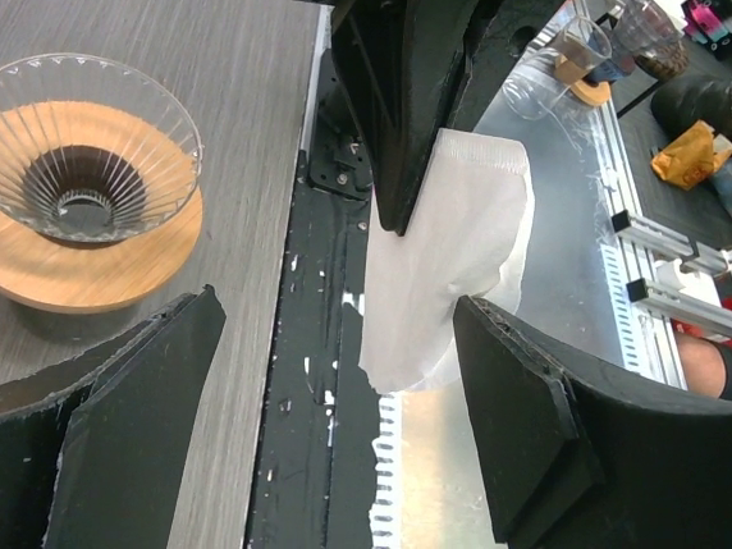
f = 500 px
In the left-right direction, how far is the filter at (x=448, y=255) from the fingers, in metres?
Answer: right: 0.035 m
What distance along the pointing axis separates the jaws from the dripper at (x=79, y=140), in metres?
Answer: 0.128 m
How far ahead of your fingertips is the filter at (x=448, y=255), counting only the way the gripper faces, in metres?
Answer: 0.016 m
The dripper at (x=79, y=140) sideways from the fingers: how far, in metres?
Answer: left: 0.135 m
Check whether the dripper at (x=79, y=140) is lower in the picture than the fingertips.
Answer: no
